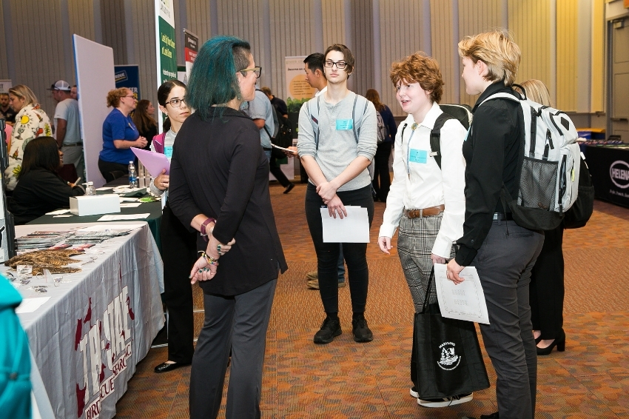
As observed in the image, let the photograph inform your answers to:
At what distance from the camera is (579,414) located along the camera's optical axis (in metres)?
2.69

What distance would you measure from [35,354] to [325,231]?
5.82ft

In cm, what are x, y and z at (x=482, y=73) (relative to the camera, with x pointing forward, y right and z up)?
(216, 54, 44)

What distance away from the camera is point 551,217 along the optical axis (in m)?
2.09

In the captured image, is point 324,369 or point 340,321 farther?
point 340,321

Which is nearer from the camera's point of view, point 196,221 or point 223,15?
point 196,221

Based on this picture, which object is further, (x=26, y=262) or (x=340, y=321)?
(x=340, y=321)

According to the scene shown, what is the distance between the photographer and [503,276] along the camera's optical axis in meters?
2.14

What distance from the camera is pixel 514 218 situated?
6.86 ft

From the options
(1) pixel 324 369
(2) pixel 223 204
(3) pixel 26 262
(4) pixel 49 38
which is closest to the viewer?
(2) pixel 223 204

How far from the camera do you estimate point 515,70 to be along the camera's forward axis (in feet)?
7.15

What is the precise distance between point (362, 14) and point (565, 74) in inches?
161

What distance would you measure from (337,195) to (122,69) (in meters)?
8.74

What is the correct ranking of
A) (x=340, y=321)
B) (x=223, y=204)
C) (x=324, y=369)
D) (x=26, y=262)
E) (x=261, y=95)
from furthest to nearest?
1. (x=261, y=95)
2. (x=340, y=321)
3. (x=324, y=369)
4. (x=26, y=262)
5. (x=223, y=204)

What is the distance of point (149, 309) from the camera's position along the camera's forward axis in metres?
3.54

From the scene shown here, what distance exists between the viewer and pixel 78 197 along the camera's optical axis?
406cm

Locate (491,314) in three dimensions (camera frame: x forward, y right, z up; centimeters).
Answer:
(220, 58, -34)

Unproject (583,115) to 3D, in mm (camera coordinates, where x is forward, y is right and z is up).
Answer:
(12656, 5065, 1763)

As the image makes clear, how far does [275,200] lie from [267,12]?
5030 mm

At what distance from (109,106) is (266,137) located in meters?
1.67

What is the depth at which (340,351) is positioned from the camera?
3.55m

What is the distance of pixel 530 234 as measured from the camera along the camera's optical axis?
85.0 inches

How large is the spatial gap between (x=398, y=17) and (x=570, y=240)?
26.7 feet
